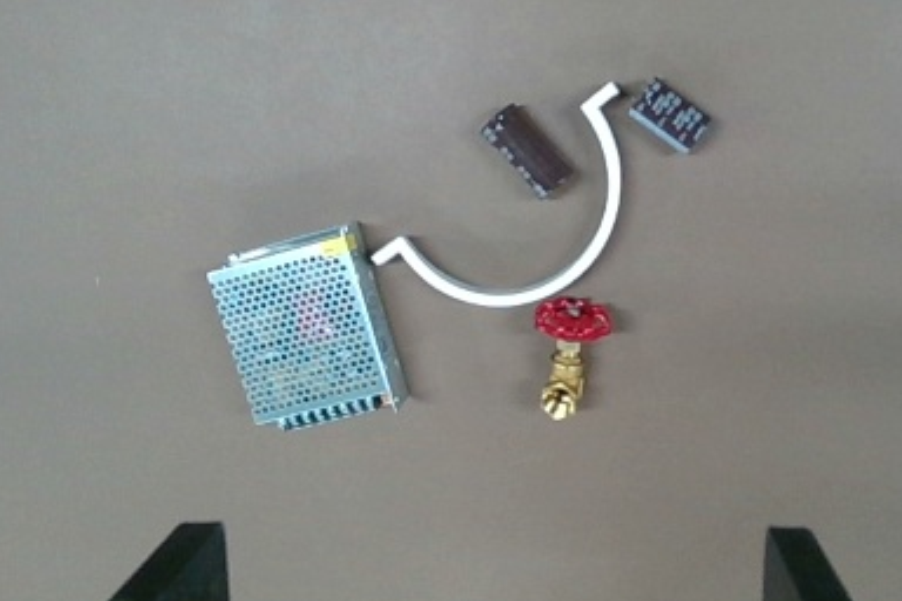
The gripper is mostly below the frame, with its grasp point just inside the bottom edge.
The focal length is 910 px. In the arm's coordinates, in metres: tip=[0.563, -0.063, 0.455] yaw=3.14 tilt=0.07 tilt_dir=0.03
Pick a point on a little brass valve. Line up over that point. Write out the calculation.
Little brass valve: at (569, 318)
Where the gripper would land: (587, 266)
Error right in the picture ≈ -0.012 m
Error up in the picture ≈ -0.033 m
Picture right, in the arm's axes = (cos(yaw), sin(yaw)) = (cos(3.14), sin(3.14)) = (-1.000, 0.002)
Picture up, in the arm's axes = (-sin(yaw), cos(yaw)) = (-0.002, -1.000)
Move = error right × picture right + error up × picture up = -0.012 × (-1.000, 0.002) + (-0.033) × (-0.002, -1.000) = (0.012, 0.033) m
Target = tip + move = (0.563, -0.063) + (0.012, 0.033) = (0.575, -0.030) m
Distance to move = √(0.012² + 0.033²) = 0.035 m
Lined up to begin with (within 0.02 m)? 0.035 ≥ 0.02, so no
